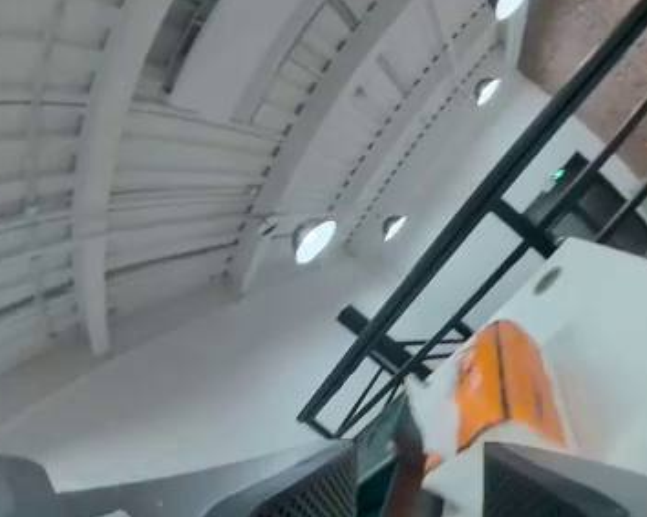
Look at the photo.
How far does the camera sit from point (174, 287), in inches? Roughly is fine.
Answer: 133 in
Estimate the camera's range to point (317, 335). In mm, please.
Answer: 3920 mm
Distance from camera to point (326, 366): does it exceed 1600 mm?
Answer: Yes
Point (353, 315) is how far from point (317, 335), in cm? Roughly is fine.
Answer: 171 cm
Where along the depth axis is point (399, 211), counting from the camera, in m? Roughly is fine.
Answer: 5.44 m
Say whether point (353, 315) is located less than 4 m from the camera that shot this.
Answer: Yes
